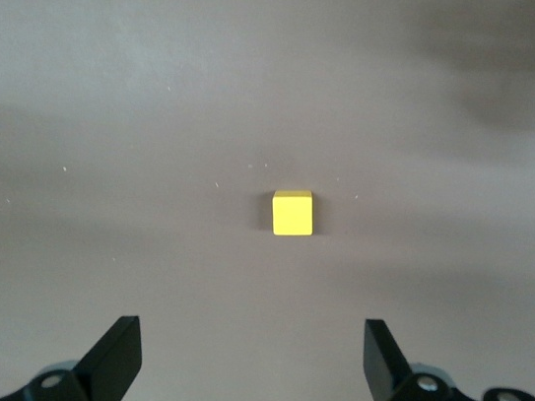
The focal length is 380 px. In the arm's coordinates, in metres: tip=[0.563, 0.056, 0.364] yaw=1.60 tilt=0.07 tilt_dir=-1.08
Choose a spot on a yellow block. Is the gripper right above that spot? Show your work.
Yellow block: pixel (293, 220)
Going straight down, the gripper lands at: (287, 199)
Offset right in the picture: about 0.007 m
Offset up in the picture: about -0.027 m
Picture right, in the arm's axes = (cos(yaw), sin(yaw)) = (cos(1.60), sin(1.60)) = (-0.029, 1.000)
Picture up, in the arm's axes = (-sin(yaw), cos(yaw)) = (-1.000, -0.029)
Move = offset right * picture right + offset up * picture up = 0.007 * (-0.029, 1.000) + (-0.027) * (-1.000, -0.029) = (0.027, 0.008) m
Goal = tip + move = (0.563, 0.056) + (0.027, 0.008) = (0.590, 0.064) m
Length of the move = sqrt(0.027^2 + 0.008^2) = 0.028 m
Lined up (within 0.02 m)? 0.028 >= 0.02, so no
